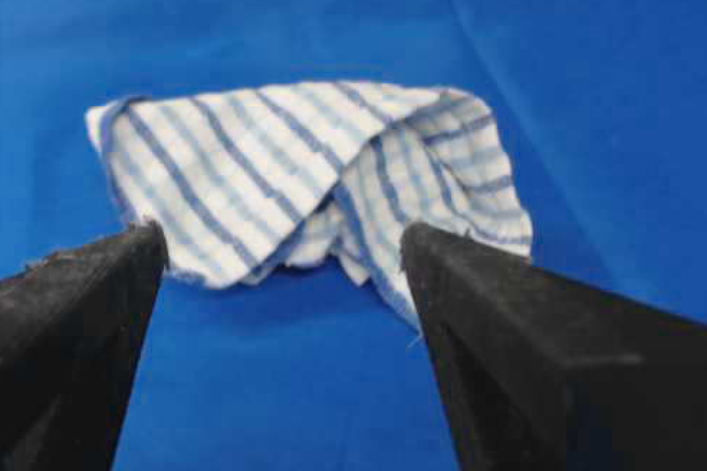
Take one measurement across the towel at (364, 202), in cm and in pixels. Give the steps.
Actual span: about 17.9 cm
Edge pixels: (110, 182), (528, 215)
Span in pixels = sqrt((528 - 110)^2 + (215 - 182)^2) = 419 px
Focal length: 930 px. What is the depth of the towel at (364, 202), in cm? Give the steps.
Distance = focal length * actual span / span in pixels = 930 * 17.9 / 419 = 39.7 cm
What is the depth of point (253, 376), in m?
0.362
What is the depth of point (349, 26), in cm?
56.9
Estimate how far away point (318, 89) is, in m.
0.396
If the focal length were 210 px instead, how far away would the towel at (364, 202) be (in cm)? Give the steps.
Distance = focal length * actual span / span in pixels = 210 * 17.9 / 419 = 9.0 cm
